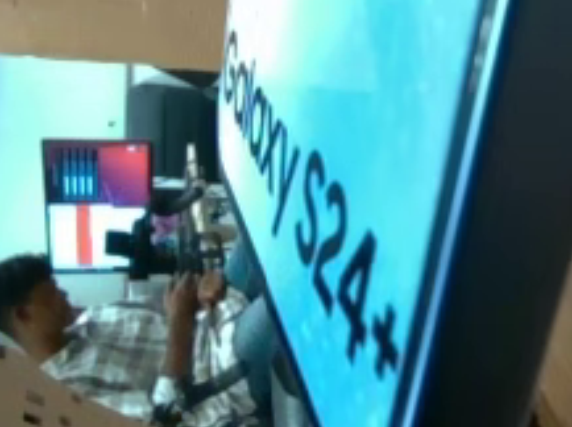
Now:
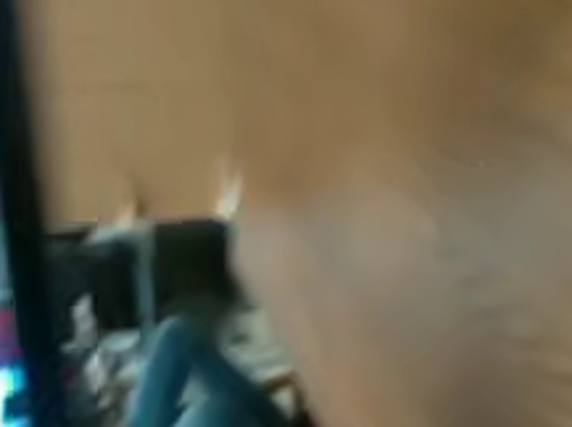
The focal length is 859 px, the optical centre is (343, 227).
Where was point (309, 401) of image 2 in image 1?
hidden
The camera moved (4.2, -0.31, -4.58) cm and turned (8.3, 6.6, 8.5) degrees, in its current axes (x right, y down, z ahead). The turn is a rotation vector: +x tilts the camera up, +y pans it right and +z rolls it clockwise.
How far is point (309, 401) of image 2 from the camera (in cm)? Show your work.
In image 1: hidden, so can't triangulate
Depth ≈ 74.6 cm
